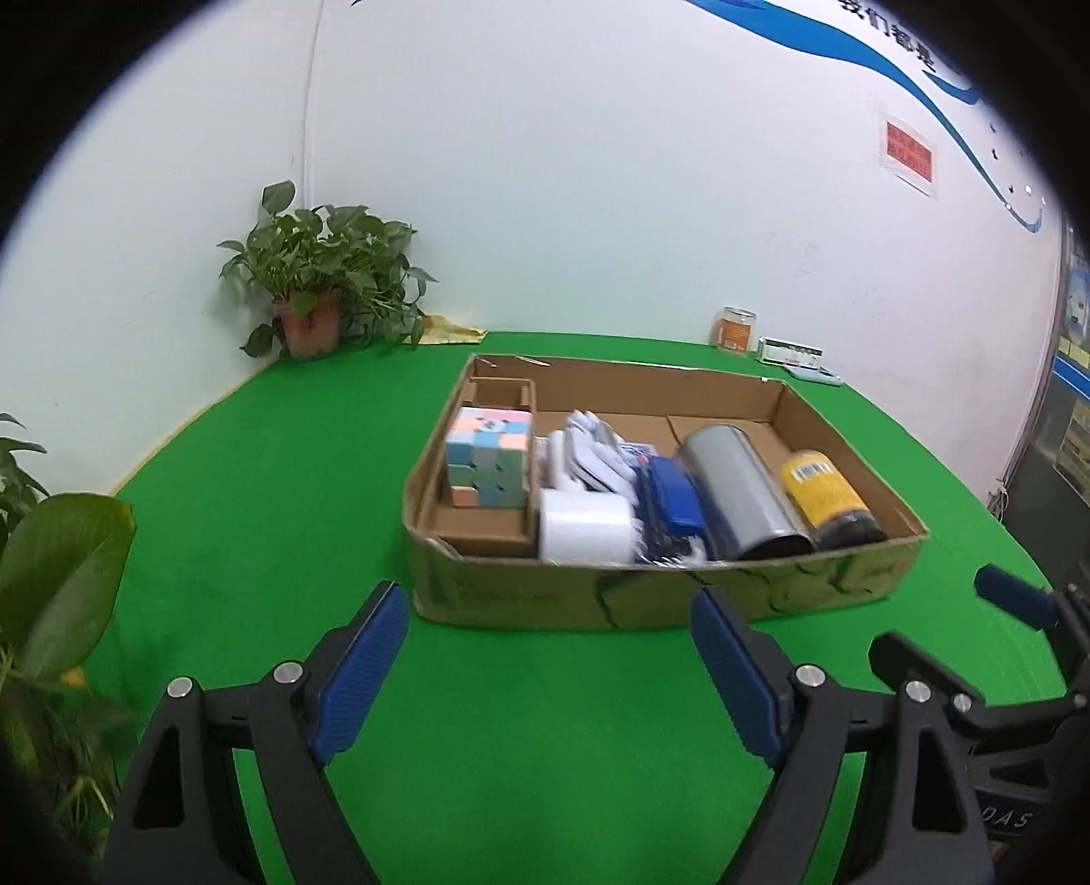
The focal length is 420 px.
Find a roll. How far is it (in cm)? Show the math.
Position in the image: (585, 535)
Edges: (539, 526), (636, 526)
Size in pixels = 636 - 539 = 97 px
Actual size ~ 6.0 cm
Depth = focal length * actual size / size in pixels = 420 * 6.0 / 97 = 26.0 cm
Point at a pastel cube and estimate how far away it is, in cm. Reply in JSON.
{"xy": [489, 458], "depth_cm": 30.5}
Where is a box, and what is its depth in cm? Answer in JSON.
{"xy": [613, 600], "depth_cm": 26.8}
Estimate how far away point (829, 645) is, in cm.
26.9
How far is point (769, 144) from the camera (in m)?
0.68
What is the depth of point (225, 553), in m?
0.32
